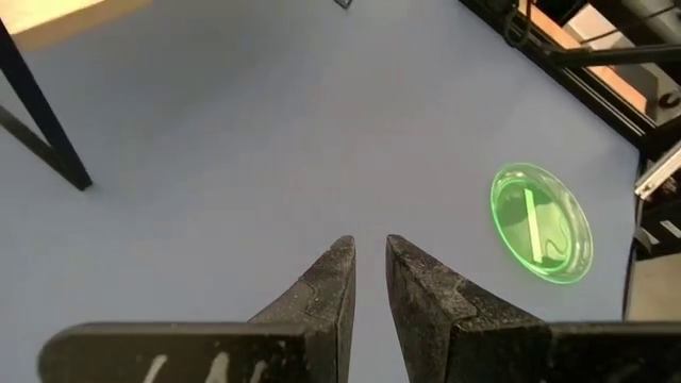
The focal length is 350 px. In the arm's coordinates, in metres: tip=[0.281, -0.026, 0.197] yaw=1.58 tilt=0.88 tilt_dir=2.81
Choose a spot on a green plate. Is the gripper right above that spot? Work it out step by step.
Green plate: pixel (537, 214)
Where the gripper would land: (264, 323)
Error right in the picture ≈ 0.322 m
Error up in the picture ≈ 0.138 m
Picture right, in the arm's axes = (cos(yaw), sin(yaw)) = (cos(1.58), sin(1.58)) = (-0.009, 1.000)
Picture up, in the arm's axes = (-sin(yaw), cos(yaw)) = (-1.000, -0.009)
Move = error right · picture right + error up · picture up = 0.322 · (-0.009, 1.000) + 0.138 · (-1.000, -0.009) = (-0.141, 0.321) m
New position = tip + move = (0.281, -0.026) + (-0.141, 0.321) = (0.140, 0.295) m
Length of the move = √((-0.141)² + 0.321²) = 0.351 m
Lined up (within 0.02 m)? 0.351 ≥ 0.02, so no
